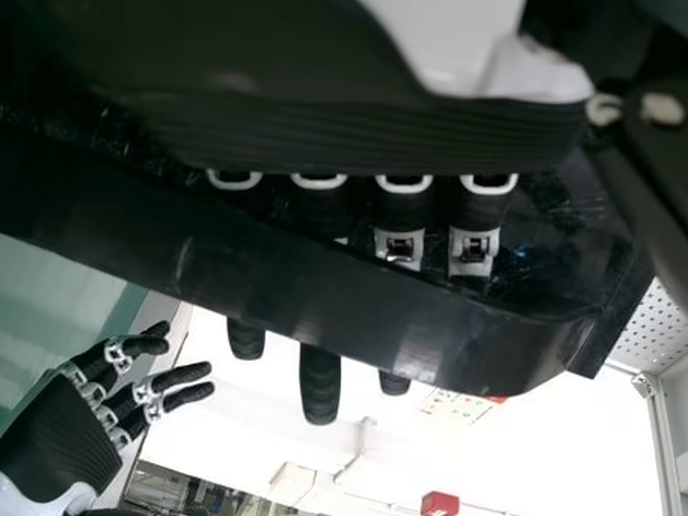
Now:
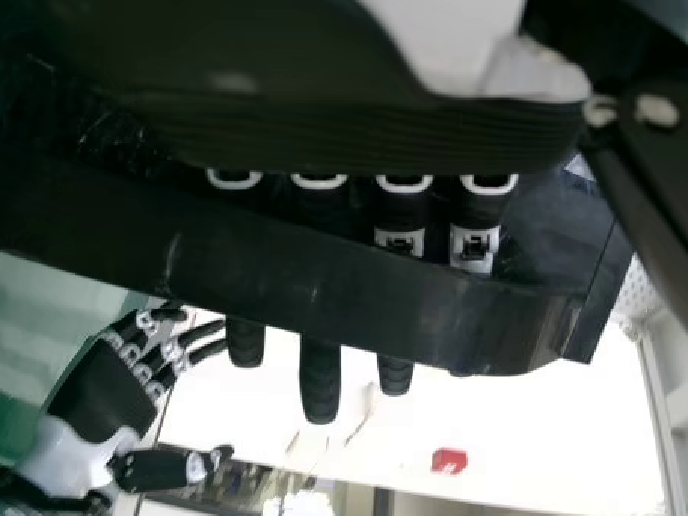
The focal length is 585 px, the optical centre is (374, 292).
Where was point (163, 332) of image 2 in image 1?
[138, 369]
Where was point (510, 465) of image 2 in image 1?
[502, 513]
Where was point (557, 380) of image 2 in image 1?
[558, 431]
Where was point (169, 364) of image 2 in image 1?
[140, 408]
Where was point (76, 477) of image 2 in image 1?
out of view
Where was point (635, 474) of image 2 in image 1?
out of view
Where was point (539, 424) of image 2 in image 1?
[535, 474]
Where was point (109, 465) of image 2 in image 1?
out of view
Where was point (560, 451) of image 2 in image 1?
[555, 502]
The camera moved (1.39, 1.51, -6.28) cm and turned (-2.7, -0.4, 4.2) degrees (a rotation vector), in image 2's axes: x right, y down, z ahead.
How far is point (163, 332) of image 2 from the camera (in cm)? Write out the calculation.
Same point in image 1: (138, 369)
Lens distortion: too large to triangulate
Estimated depth ≈ 41.9 cm
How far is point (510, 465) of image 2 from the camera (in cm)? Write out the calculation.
Same point in image 1: (502, 513)
Lens distortion: too large to triangulate
Estimated depth ≈ 161.8 cm
